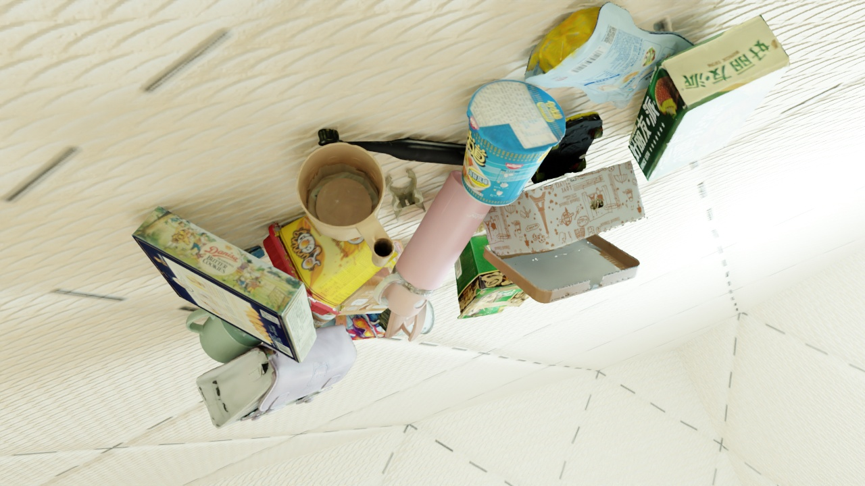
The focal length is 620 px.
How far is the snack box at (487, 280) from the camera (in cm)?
100.5
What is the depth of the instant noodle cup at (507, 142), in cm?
65.0
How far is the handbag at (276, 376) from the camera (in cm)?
92.1
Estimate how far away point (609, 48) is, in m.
0.612
